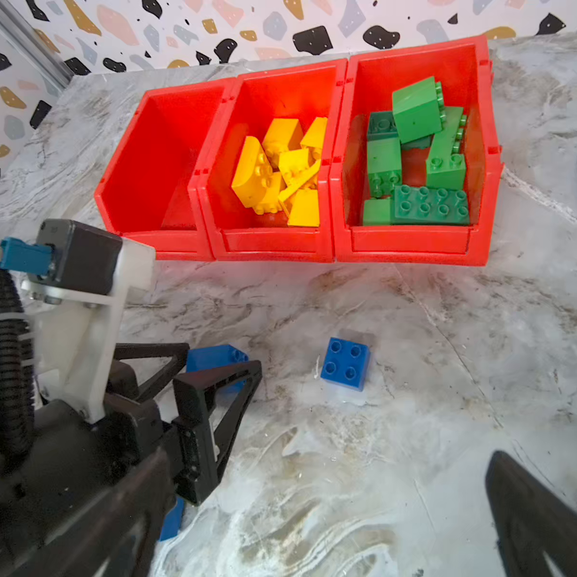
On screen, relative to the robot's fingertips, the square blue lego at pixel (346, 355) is higher.
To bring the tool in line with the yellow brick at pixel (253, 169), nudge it left.
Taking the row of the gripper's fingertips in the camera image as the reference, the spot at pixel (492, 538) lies below it.
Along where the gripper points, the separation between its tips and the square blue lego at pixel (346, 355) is 141 millimeters.
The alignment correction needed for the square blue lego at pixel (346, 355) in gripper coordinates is 17 millimeters to the right and 73 millimeters down.
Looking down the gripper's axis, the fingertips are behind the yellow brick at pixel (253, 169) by 272 millimeters.
